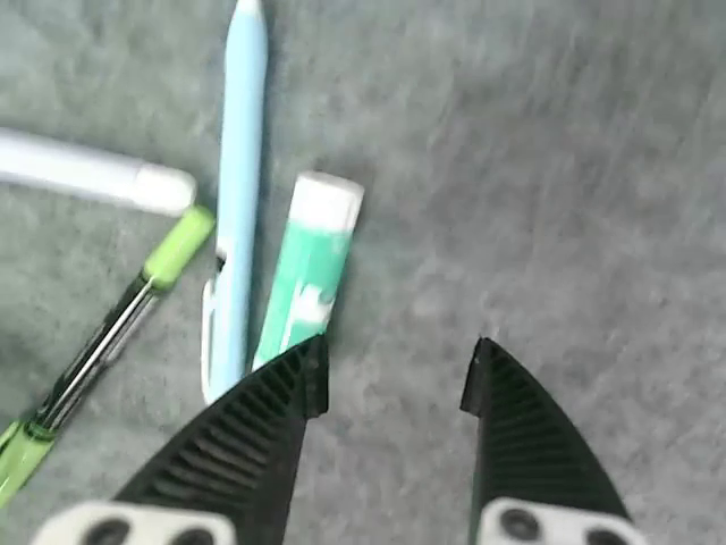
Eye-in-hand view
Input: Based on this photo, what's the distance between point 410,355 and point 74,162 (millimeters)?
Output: My estimate is 124 millimeters.
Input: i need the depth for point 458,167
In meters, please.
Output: Maybe 0.160 meters.
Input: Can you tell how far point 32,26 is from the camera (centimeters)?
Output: Roughly 15.0 centimeters.
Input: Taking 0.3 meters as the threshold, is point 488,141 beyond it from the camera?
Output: no
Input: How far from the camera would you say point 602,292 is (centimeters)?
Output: About 17.2 centimeters from the camera.
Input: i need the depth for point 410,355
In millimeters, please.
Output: Close to 178 millimeters.
